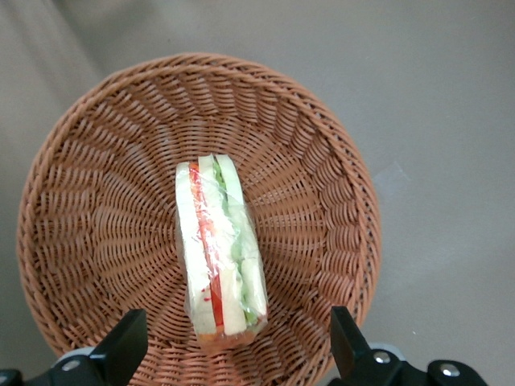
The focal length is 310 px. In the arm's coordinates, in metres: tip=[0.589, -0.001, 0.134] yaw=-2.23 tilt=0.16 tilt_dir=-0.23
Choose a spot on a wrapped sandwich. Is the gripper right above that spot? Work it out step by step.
Wrapped sandwich: pixel (220, 250)
Going straight down, the gripper lands at: (242, 284)
Error right in the picture ≈ -0.015 m
Error up in the picture ≈ 0.019 m
Picture right, in the arm's axes = (cos(yaw), sin(yaw)) = (cos(-2.23), sin(-2.23)) = (-0.612, -0.790)
Picture up, in the arm's axes = (-sin(yaw), cos(yaw)) = (0.790, -0.612)
Move = error right · picture right + error up · picture up = -0.015 · (-0.612, -0.790) + 0.019 · (0.790, -0.612) = (0.024, 0.000) m
Target = tip + move = (0.589, -0.001) + (0.024, 0.000) = (0.613, -0.001) m
Length of the move = √(0.024² + 0.000²) = 0.024 m
Lined up (within 0.02 m)? 0.024 ≥ 0.02, so no
